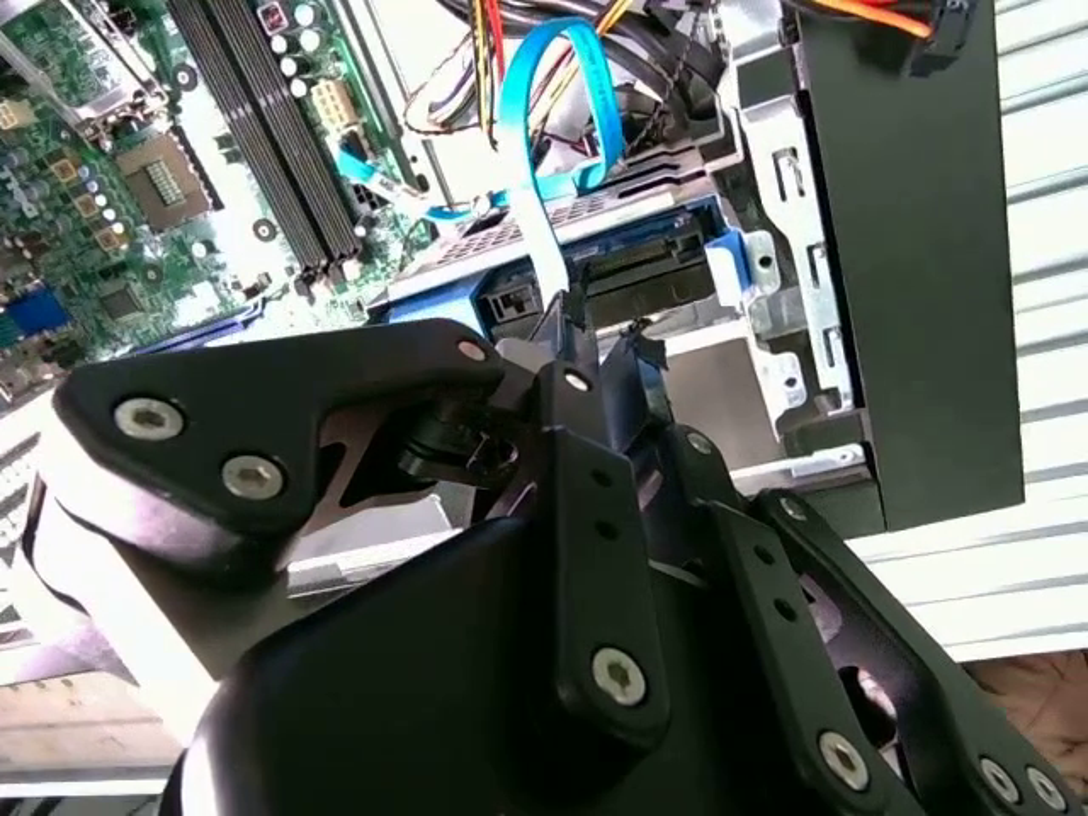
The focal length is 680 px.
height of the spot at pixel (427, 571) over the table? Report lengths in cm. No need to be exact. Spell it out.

twenty-seven centimetres

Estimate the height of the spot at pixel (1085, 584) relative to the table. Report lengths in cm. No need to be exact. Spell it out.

zero centimetres

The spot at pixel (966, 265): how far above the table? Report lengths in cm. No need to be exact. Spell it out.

seventeen centimetres

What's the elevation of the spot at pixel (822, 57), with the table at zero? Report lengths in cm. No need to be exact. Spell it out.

seventeen centimetres

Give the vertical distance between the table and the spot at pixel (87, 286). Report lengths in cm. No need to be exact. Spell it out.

zero centimetres

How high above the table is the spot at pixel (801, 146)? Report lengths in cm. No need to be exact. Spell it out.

seventeen centimetres

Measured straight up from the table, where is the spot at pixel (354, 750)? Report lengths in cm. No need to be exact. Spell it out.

thirty centimetres

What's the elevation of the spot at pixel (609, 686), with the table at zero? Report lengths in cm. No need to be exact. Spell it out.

twenty-nine centimetres

